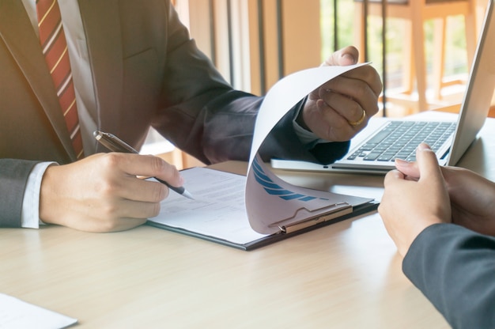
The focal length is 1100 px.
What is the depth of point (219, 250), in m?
1.250
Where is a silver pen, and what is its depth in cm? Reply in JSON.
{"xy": [128, 149], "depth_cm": 139.5}
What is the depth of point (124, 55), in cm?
180.9
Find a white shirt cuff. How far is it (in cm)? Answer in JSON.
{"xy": [33, 197], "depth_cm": 137.6}
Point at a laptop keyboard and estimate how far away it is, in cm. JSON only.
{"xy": [403, 140], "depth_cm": 170.4}
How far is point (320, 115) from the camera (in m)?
1.583
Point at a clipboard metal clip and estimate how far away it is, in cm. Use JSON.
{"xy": [312, 219], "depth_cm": 132.4}
